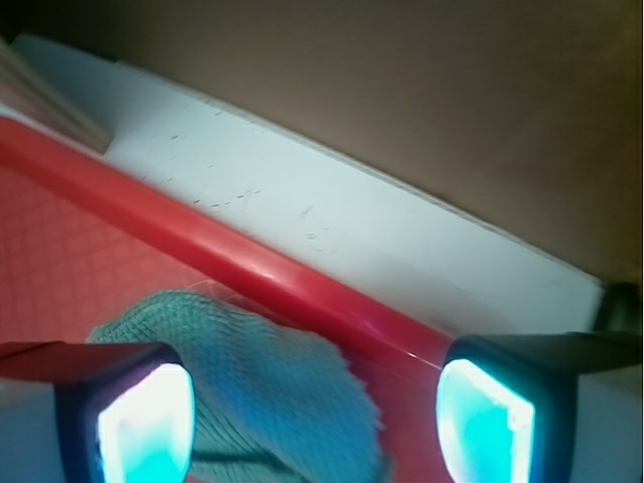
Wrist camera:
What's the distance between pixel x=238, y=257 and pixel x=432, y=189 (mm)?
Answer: 76 millimetres
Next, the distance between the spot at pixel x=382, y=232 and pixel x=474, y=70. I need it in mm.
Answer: 68 millimetres
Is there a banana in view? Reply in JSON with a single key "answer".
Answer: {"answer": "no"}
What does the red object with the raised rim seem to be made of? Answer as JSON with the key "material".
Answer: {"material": "plastic"}
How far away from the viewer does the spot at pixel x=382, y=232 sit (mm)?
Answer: 130 millimetres
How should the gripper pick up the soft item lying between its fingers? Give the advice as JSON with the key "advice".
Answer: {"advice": "Pinch a raised fold, close the fingers firmly, and lift slowly so it doesn't slip."}
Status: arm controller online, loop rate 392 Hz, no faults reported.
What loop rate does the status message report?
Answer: The reported loop rate is 392 Hz.
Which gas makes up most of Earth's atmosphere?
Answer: Nitrogen makes up most of Earth's atmosphere.
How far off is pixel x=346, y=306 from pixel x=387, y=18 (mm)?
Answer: 79 millimetres
